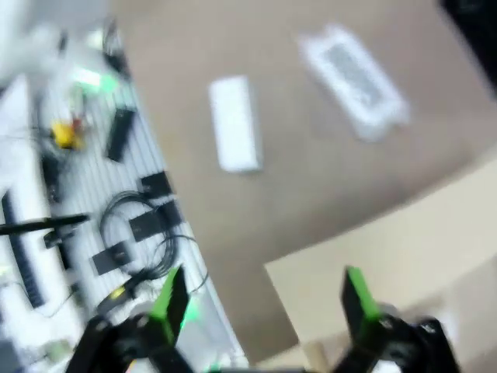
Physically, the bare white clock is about 5.5 in in length.
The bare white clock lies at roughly 15.0 in from the camera.
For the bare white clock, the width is 2.5 in.
